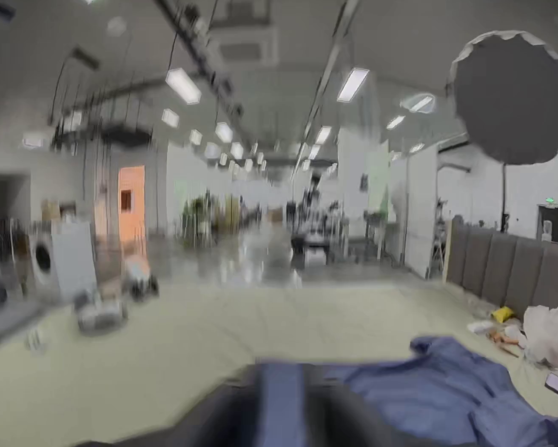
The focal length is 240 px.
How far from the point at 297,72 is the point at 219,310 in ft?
23.830

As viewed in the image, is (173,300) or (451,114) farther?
(451,114)

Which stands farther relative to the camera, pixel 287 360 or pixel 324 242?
pixel 324 242

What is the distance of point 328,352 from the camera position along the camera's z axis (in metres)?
0.585

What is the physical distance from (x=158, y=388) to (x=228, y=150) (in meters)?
8.032

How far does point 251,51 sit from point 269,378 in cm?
389.6

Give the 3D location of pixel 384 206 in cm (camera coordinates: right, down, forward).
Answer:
(181.1, -33.3, 393.4)

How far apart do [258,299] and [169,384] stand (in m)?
0.585

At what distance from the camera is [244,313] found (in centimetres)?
84.1

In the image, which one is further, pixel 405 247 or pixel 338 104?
pixel 338 104

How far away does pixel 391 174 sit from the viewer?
13.687ft

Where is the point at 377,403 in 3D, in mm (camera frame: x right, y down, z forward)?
(203, 357, 365)

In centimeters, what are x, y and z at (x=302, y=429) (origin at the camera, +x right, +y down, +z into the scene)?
(4.1, 35.9, 31.7)

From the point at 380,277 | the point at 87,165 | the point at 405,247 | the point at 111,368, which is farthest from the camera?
the point at 87,165

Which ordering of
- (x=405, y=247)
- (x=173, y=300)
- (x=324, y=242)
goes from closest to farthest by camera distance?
1. (x=173, y=300)
2. (x=405, y=247)
3. (x=324, y=242)

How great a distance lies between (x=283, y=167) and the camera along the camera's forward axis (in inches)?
314.83

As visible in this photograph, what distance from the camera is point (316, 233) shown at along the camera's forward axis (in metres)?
4.569

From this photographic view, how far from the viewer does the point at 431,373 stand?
0.442m

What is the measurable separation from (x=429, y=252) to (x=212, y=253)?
150.35 inches

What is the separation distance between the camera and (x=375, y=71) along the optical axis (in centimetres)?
584.6

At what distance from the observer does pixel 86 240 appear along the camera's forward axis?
84.62 inches

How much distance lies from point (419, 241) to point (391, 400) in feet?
10.234

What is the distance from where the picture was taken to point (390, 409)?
34.5cm
